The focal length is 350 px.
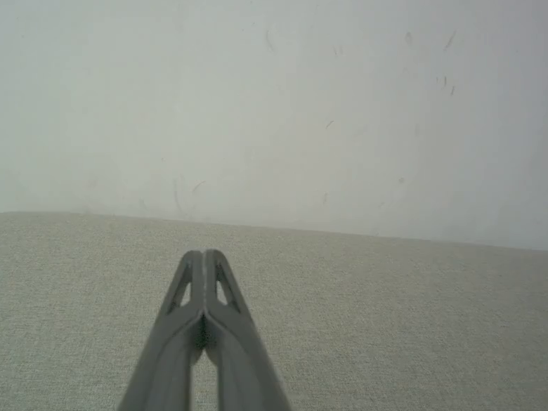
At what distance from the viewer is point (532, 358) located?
32.6 centimetres

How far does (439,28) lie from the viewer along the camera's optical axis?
1.773 feet

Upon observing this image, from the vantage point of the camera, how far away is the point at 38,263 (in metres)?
0.318

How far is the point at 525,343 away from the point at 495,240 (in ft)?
1.541

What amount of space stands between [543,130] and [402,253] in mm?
392

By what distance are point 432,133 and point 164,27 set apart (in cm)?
45.6

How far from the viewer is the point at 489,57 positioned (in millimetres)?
575

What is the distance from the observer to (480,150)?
653mm

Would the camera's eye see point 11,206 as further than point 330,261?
Yes

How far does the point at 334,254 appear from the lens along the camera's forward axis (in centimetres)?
43.6

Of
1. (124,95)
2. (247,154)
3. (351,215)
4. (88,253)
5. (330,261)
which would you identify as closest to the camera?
(88,253)

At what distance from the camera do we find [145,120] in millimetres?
522

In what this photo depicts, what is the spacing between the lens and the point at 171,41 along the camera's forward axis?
47.9 cm

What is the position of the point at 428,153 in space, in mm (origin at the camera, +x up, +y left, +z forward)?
(88, -256, 637)

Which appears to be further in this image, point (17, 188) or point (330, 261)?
point (17, 188)

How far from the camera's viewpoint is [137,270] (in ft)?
1.085

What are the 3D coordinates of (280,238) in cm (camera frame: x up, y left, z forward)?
(-4.3, -0.7, 45.5)

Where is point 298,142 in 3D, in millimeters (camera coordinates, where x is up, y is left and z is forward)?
(102, -37, 587)

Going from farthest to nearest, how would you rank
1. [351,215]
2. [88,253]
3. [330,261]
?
[351,215] > [330,261] > [88,253]

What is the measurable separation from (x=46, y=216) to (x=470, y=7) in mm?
662

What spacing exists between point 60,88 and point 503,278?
2.118 feet

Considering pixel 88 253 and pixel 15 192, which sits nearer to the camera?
pixel 88 253

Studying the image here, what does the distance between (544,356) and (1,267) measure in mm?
510
